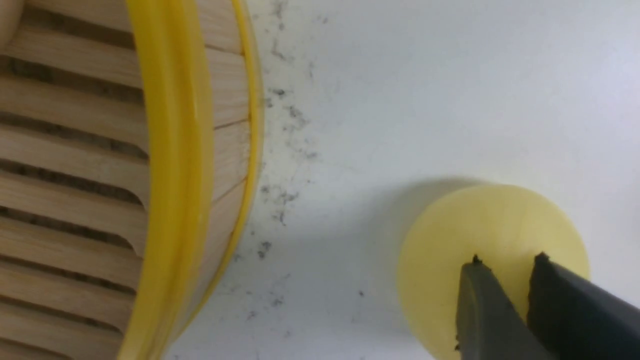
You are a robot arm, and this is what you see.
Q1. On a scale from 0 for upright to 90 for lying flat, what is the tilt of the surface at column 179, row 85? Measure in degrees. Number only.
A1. 52

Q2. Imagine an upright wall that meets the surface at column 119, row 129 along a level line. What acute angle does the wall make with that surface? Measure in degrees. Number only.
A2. 84

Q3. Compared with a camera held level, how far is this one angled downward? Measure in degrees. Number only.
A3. 77

